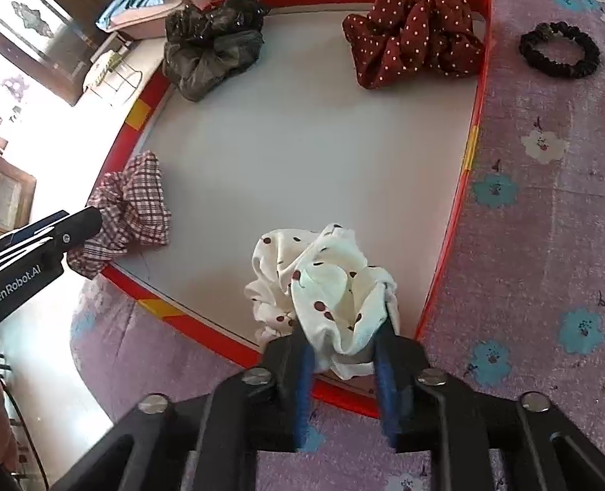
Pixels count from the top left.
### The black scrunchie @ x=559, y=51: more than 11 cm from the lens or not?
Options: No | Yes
Yes

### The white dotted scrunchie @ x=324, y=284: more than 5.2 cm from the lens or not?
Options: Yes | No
Yes

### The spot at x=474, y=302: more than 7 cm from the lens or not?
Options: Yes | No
Yes

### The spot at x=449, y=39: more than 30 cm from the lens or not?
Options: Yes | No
No

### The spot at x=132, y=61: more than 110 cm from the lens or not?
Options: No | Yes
Yes

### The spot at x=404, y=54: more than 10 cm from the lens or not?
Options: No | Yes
Yes

